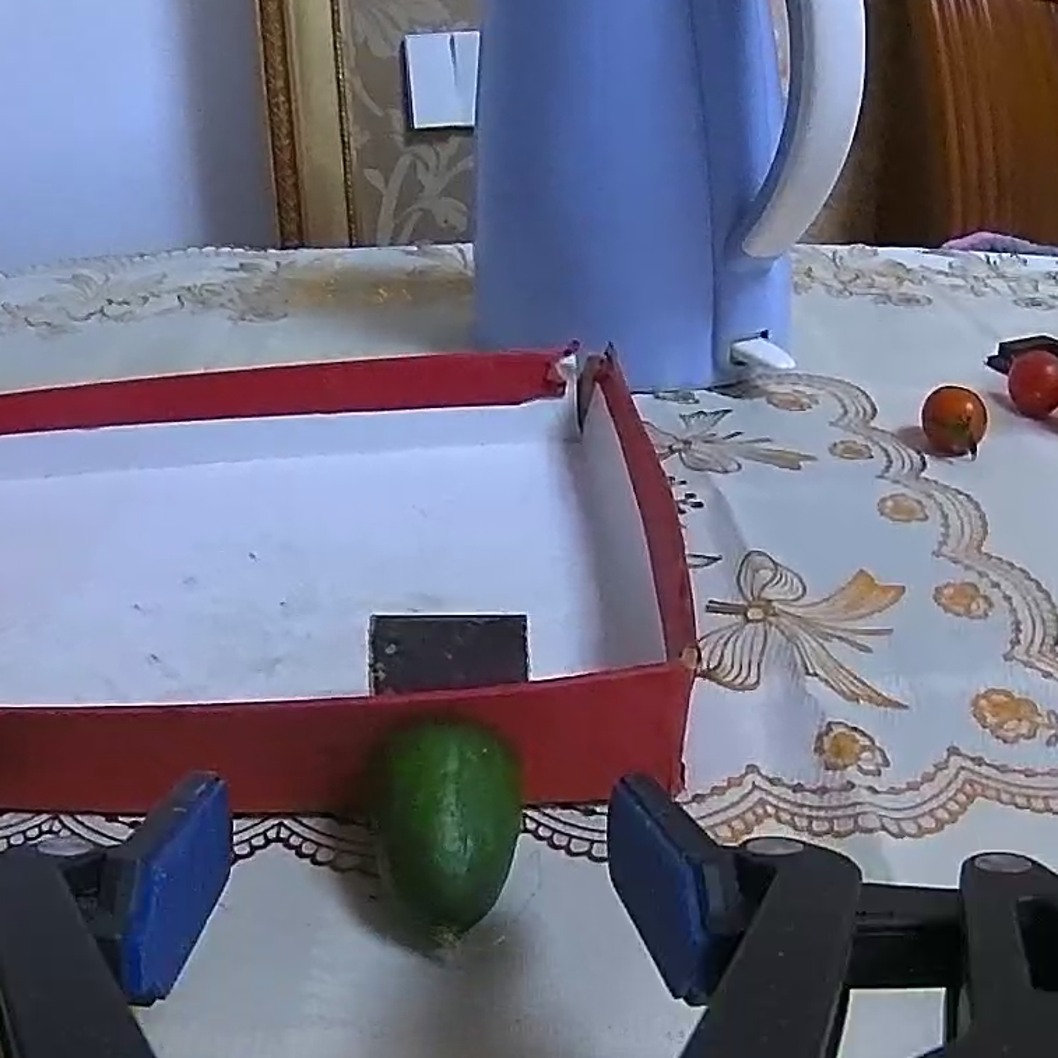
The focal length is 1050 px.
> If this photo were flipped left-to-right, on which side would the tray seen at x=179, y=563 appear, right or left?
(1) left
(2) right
2
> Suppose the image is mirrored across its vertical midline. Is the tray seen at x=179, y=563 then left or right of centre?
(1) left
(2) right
2
